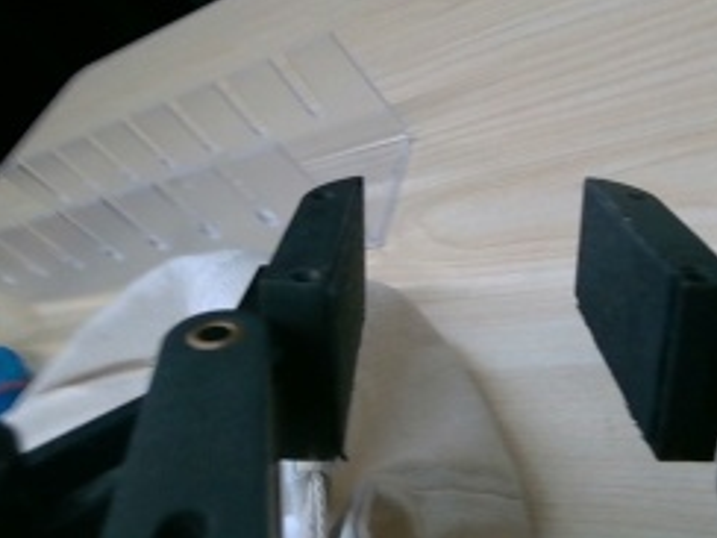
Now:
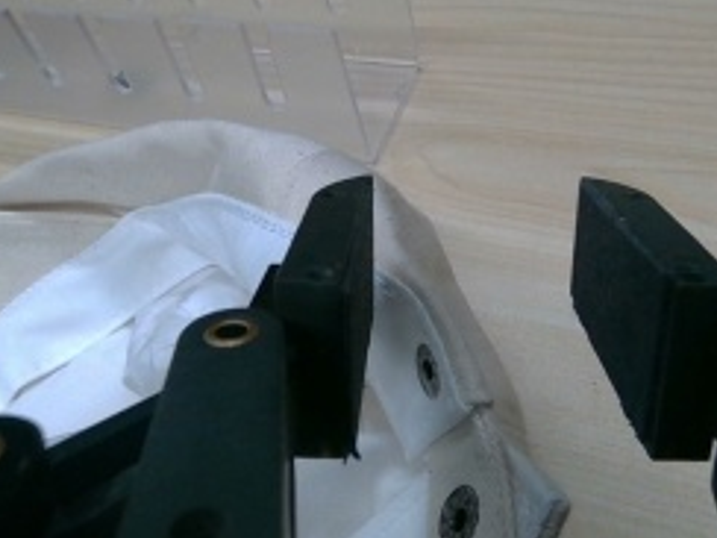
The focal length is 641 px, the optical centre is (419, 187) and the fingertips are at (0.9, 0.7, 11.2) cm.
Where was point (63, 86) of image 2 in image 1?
[124, 259]
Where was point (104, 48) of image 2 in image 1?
[133, 219]
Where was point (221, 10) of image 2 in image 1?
[232, 150]
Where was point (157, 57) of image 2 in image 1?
[171, 213]
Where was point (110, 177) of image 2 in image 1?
[122, 336]
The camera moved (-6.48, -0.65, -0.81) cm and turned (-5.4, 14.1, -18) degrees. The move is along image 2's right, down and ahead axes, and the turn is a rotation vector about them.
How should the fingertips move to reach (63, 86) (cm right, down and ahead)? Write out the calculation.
In image 1: (124, 259)
Lens distortion: small
With the camera's turn undone = (124, 259) rotated by (5.4, -14.1, 18) degrees = (-94, 68)
Parallax in x = -94 − 63 = -157 px
Pixels from centre = -94 − 419 = -513 px
Depth = (focal length × move right − pixels from centre × move ahead) ÷ parallax = (641 × (-6.48) − (-513) × (-0.81)) ÷ (-157) = (-4153.68 − 415.53) ÷ (-157) = -4569.21 ÷ (-157) = 29.1 cm
Right of the camera = (x − centre x) × depth ÷ focal length = (63 − 419) × 29.1 ÷ 641 = -16.2 cm
Down from the camera = (y − centre y) × depth ÷ focal length = (86 − 187) × 29.1 ÷ 641 = -4.6 cm
From the fingertips = (right, down, depth) − fingertips = (-16.2, -4.6, 29.1) − (0.9, 0.7, 11.2) = (-17.1, -5.3, 17.9) cm
Between the fingers? no
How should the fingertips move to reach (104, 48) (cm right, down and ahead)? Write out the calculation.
In image 1: (133, 219)
Lens distortion: small
With the camera's turn undone = (133, 219) rotated by (5.4, -14.1, 18) degrees = (-69, 27)
Parallax in x = -69 − 104 = -173 px
Pixels from centre = -69 − 419 = -488 px
Depth = (focal length × move right − pixels from centre × move ahead) ÷ parallax = (641 × (-6.48) − (-488) × (-0.81)) ÷ (-173) = (-4153.68 − 395.28) ÷ (-173) = -4548.96 ÷ (-173) = 26.3 cm
Right of the camera = (x − centre x) × depth ÷ focal length = (104 − 419) × 26.3 ÷ 641 = -12.9 cm
Down from the camera = (y − centre y) × depth ÷ focal length = (48 − 187) × 26.3 ÷ 641 = -5.7 cm
From the fingertips = (right, down, depth) − fingertips = (-12.9, -5.7, 26.3) − (0.9, 0.7, 11.2) = (-13.8, -6.4, 15.1) cm
Between the fingers? no
